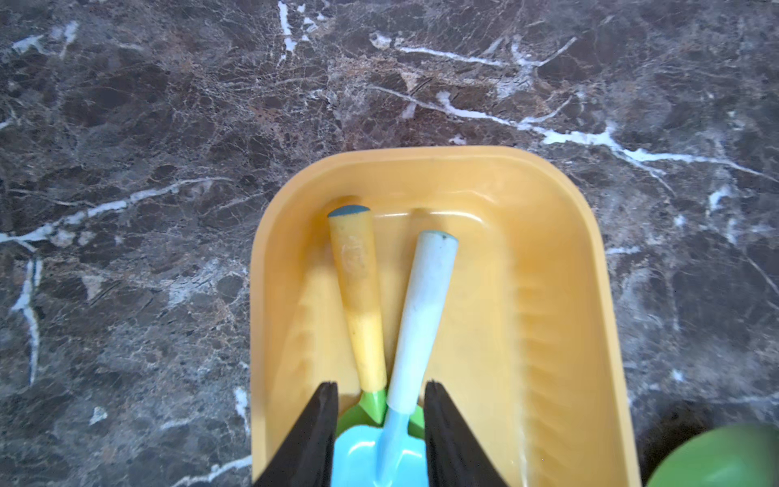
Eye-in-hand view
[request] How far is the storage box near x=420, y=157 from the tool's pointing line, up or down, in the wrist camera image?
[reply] 0.063 m up
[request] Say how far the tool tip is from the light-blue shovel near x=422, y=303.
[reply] 0.070 m
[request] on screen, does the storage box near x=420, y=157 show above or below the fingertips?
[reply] above
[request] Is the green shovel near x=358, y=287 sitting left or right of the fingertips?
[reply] left
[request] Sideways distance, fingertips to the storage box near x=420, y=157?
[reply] 0.019 m right
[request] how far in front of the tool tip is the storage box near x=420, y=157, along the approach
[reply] 0.072 m
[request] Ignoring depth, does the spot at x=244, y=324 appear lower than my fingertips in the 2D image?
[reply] no
